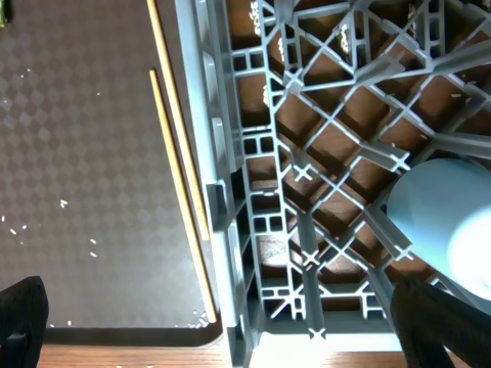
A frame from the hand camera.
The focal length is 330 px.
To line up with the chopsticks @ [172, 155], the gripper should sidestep left.
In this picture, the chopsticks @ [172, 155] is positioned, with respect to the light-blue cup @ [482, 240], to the left.
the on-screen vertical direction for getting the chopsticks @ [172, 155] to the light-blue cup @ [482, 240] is down
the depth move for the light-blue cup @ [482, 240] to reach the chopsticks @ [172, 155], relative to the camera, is farther
